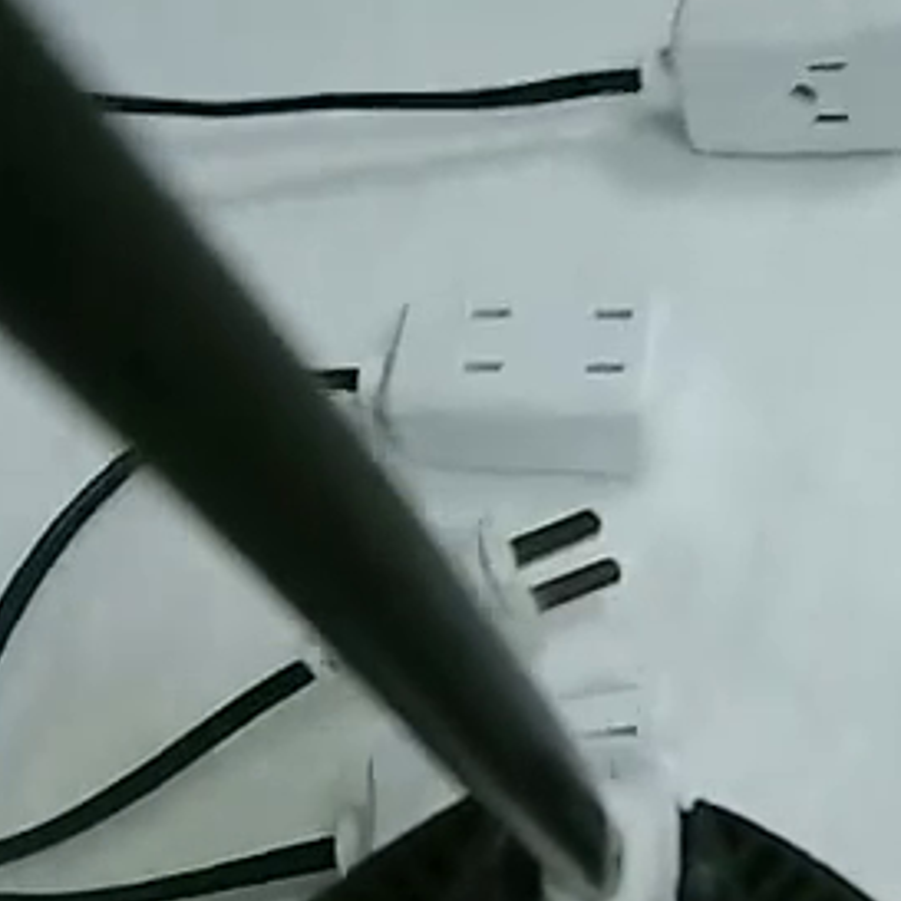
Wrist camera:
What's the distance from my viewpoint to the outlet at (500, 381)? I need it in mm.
254 millimetres.
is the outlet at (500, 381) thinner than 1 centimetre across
Nope.
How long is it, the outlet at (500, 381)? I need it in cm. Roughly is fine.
5 centimetres.
